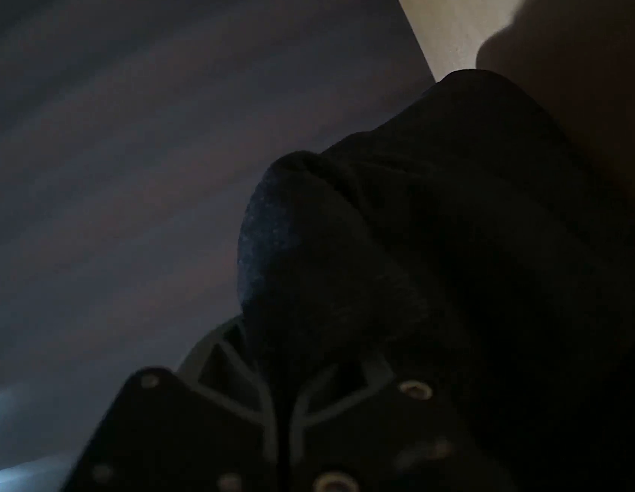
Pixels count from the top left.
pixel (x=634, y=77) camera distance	15.0 cm
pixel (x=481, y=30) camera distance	23.0 cm
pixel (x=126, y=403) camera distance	6.9 cm
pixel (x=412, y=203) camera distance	13.7 cm
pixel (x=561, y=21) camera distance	17.1 cm
